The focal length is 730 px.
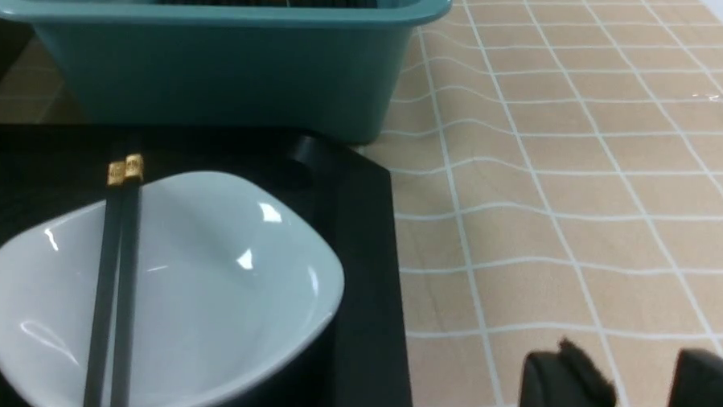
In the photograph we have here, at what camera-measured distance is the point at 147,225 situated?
32.2 cm

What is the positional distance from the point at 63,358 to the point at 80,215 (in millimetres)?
73

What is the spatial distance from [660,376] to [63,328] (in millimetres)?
233

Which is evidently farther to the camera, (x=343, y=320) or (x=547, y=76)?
(x=547, y=76)

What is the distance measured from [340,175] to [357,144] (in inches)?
2.92

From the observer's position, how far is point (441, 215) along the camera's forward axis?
372mm

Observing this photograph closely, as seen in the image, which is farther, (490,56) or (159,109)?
(490,56)

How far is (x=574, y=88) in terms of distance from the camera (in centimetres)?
47.9

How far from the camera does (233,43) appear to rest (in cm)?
35.7

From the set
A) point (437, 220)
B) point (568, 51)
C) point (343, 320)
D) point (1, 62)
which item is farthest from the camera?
point (568, 51)

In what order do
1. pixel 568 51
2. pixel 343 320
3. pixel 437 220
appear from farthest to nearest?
1. pixel 568 51
2. pixel 437 220
3. pixel 343 320

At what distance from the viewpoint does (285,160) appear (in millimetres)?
399

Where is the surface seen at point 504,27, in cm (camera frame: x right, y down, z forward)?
(10.8, -13.2, 55.3)

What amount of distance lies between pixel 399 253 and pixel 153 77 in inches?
6.19

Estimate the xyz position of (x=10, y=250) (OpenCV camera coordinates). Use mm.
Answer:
(-141, 19, 291)

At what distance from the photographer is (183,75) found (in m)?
0.376

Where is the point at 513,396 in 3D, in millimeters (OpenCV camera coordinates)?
(59, 75, 283)

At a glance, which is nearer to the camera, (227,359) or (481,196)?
(227,359)

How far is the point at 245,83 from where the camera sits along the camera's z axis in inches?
15.00

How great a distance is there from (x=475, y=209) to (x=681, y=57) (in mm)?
240

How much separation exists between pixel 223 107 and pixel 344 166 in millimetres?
83

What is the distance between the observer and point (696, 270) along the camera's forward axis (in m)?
0.343

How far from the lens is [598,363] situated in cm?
29.8
